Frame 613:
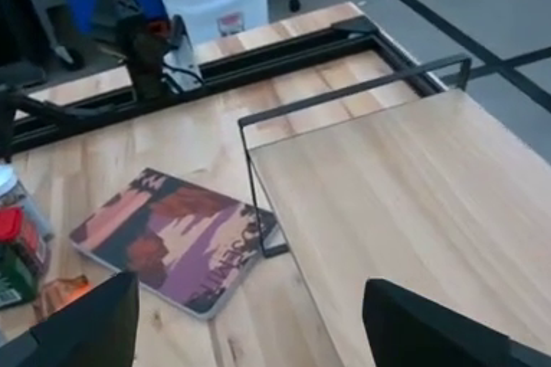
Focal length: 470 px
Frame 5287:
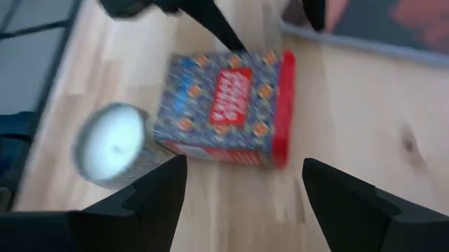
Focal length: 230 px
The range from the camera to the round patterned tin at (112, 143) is 161 millimetres.
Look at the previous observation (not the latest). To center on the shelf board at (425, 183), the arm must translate right.
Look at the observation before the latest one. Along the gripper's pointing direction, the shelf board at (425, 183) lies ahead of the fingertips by 234 millimetres.
